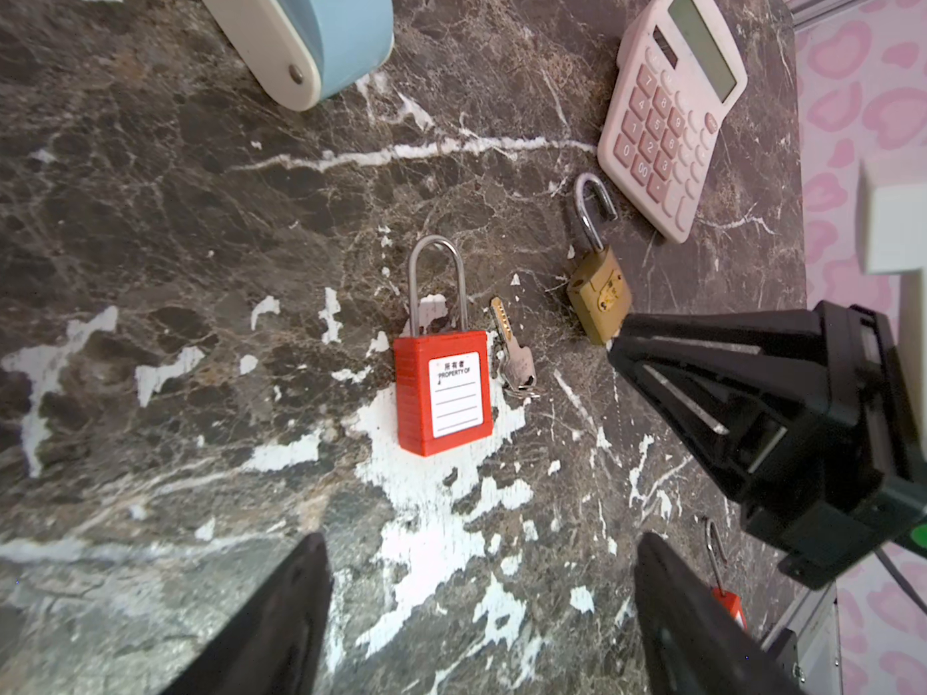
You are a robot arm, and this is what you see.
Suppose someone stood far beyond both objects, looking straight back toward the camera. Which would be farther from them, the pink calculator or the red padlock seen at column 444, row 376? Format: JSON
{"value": "the red padlock"}
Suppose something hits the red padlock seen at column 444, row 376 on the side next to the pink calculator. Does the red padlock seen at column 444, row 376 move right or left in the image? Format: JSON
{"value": "left"}
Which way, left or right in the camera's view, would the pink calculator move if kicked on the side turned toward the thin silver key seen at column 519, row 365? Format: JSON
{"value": "right"}
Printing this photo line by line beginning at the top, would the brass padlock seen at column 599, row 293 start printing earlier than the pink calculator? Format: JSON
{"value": "no"}
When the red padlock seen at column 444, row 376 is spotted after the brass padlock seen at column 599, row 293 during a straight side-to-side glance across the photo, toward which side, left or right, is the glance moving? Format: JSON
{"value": "left"}
